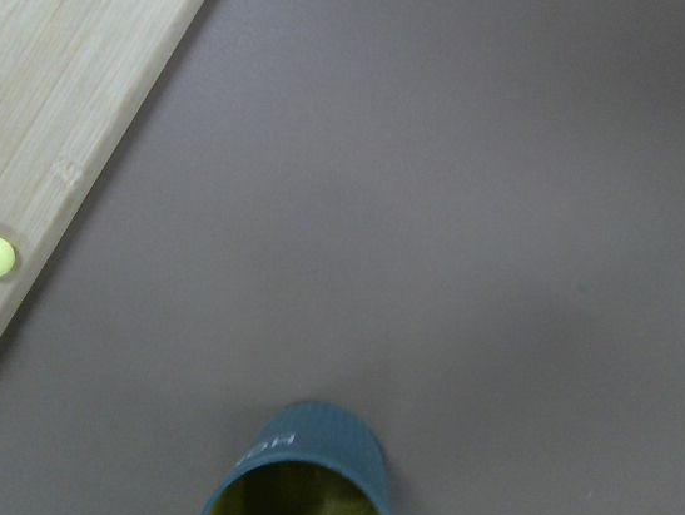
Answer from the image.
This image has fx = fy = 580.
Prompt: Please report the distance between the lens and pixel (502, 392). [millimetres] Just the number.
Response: 327

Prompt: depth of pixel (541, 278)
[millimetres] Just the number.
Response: 325

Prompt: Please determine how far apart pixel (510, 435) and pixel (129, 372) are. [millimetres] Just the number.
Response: 219

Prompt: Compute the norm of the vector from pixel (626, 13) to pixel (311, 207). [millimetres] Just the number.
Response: 208

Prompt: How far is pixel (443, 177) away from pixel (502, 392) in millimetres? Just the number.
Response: 125

